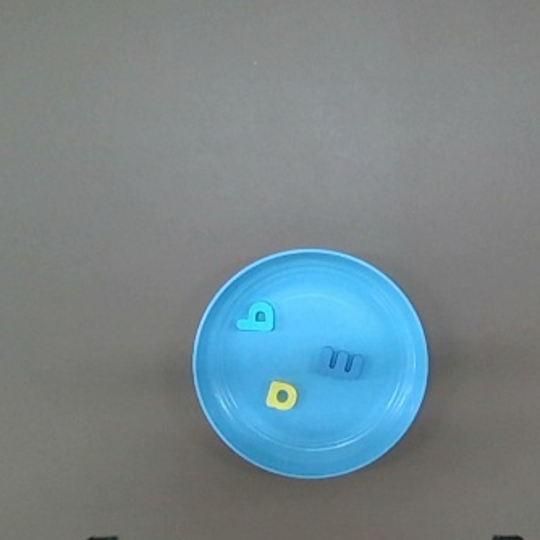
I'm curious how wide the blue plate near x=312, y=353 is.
19.7 centimeters
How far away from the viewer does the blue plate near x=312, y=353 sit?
54.5 centimeters
